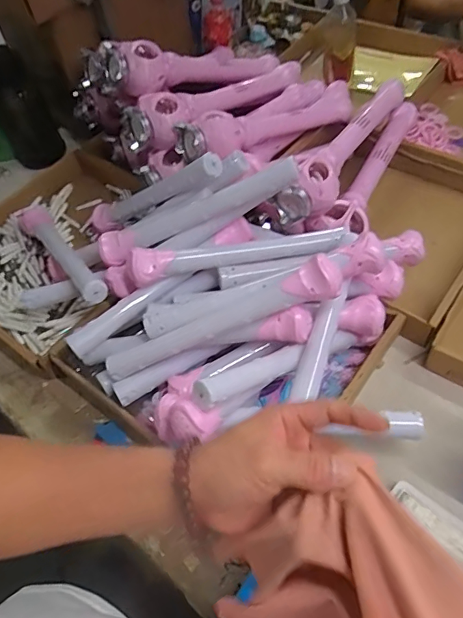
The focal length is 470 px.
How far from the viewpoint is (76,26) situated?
0.896m

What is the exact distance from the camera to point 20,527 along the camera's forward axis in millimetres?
303

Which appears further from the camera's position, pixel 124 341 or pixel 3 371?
pixel 3 371

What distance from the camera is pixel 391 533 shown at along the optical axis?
286 mm

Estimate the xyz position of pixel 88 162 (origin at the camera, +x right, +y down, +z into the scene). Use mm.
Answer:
(-294, -300, 956)

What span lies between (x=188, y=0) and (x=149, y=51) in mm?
381

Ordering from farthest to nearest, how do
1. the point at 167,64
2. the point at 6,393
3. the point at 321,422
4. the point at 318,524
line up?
the point at 167,64, the point at 6,393, the point at 321,422, the point at 318,524

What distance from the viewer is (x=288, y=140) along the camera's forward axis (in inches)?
35.71

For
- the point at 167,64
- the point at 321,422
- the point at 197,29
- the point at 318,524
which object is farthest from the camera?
the point at 197,29

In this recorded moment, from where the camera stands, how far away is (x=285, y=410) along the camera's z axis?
316 millimetres

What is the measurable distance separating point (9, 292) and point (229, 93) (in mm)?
524

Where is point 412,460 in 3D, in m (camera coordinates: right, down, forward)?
(0.226, 0.188, 0.581)

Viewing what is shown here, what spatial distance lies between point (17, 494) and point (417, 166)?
84.0 cm

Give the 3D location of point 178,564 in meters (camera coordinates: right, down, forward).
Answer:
(-0.060, 0.292, 0.532)

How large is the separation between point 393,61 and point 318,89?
0.383m

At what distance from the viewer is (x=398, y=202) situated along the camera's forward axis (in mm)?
863

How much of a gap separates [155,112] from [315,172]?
0.932 ft

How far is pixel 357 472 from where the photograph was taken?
0.936 ft

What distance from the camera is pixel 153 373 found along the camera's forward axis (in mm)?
607

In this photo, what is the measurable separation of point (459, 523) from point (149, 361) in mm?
390

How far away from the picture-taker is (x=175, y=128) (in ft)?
2.495

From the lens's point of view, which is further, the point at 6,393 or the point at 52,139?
the point at 52,139

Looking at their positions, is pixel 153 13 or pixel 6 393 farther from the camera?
pixel 153 13
